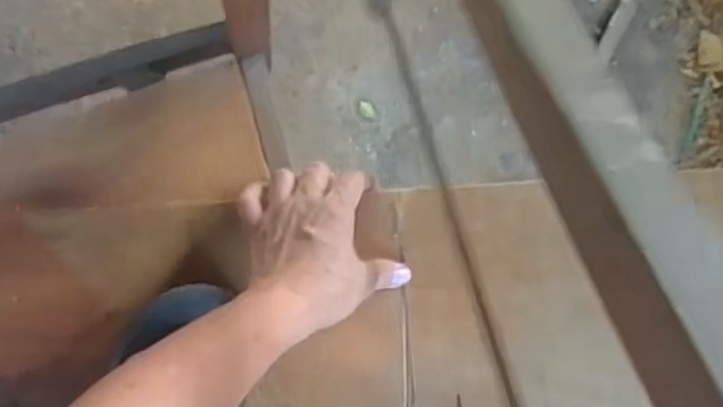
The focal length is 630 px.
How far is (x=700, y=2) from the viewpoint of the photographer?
3.274 feet

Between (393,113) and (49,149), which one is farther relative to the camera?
(393,113)

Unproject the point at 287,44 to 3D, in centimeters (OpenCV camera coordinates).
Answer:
(-11.4, -22.7, 91.8)

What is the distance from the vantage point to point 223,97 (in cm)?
48.7

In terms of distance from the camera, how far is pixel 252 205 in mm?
440

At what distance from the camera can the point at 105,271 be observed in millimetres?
430

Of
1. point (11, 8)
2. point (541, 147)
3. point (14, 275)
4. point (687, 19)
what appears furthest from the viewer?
point (687, 19)

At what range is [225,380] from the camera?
0.927 ft

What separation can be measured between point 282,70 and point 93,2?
30.1 centimetres

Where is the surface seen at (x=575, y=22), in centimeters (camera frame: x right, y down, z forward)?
(27.8, -24.8, 98.1)

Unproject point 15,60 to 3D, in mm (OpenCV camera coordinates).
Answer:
(-522, -218, 876)

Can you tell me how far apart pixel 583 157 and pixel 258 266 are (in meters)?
0.231

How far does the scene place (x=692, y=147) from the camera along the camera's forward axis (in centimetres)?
99.7

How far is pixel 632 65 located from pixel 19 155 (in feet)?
2.726

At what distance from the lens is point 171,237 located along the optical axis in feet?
1.473

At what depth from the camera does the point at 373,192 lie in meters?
0.485

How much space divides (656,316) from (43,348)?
16.05 inches

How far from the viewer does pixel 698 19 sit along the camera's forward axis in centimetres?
99.8

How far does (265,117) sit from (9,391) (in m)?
0.297

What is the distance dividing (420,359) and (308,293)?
0.147 metres

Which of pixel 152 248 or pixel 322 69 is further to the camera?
pixel 322 69

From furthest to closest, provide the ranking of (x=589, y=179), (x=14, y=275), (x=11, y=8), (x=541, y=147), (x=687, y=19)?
1. (x=687, y=19)
2. (x=11, y=8)
3. (x=14, y=275)
4. (x=541, y=147)
5. (x=589, y=179)
